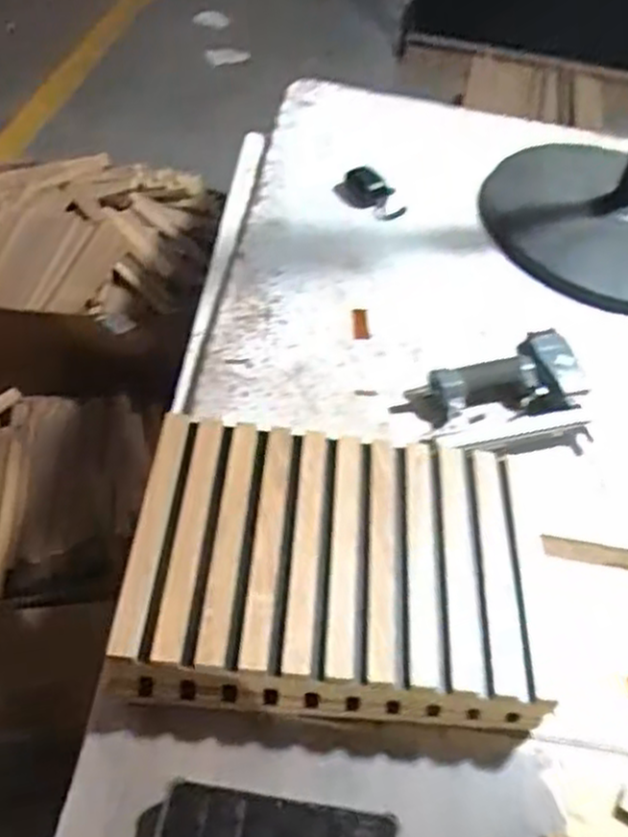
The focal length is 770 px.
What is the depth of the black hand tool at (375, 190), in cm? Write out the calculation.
Edge pixels: (345, 173), (399, 217)
Physical span across the line of sight ≈ 9.6 cm
Span in pixels = √((399 - 345)² + (217 - 173)²) = 70 px
Depth = focal length × physical span / span in pixels = 770 × 9.6 / 70 = 105.6 cm
